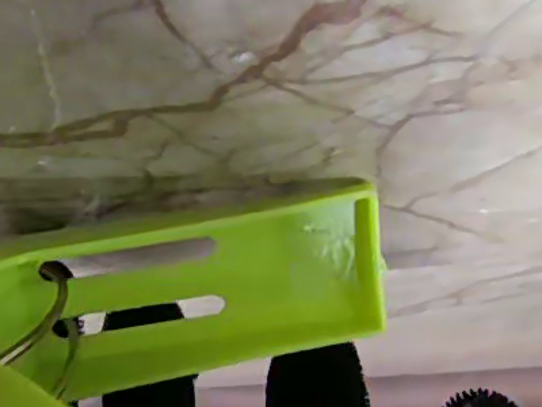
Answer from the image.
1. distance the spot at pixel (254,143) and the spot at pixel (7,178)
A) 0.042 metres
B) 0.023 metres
A
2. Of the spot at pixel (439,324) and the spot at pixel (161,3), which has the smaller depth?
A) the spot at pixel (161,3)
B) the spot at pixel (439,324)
A
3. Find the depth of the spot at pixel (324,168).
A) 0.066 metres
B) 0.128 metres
B
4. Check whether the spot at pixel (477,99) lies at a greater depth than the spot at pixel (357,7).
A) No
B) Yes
B
